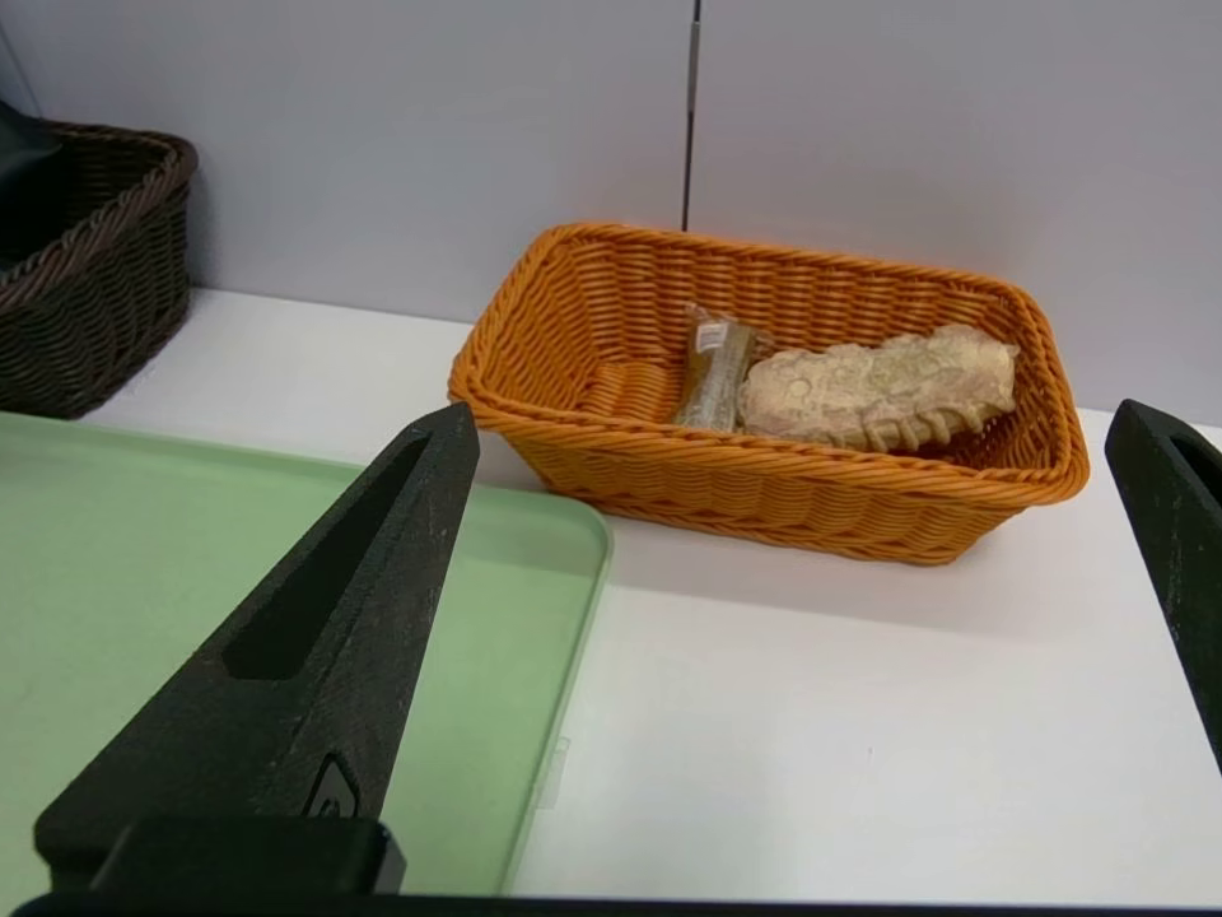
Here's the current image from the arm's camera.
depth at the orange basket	15.5 in
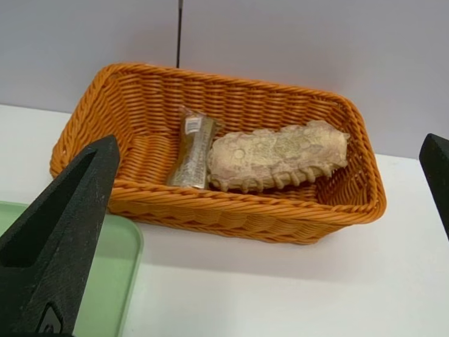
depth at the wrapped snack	16.3 in
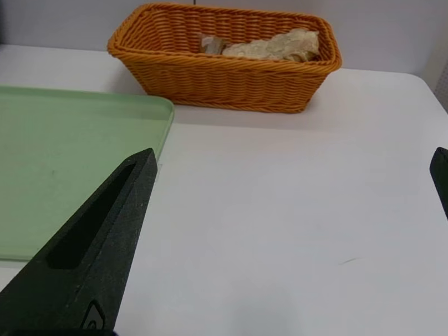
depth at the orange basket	17.8 in
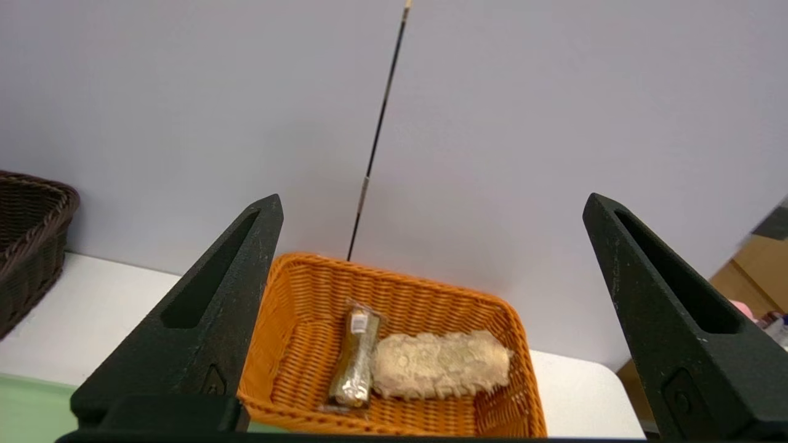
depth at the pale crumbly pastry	16.6 in
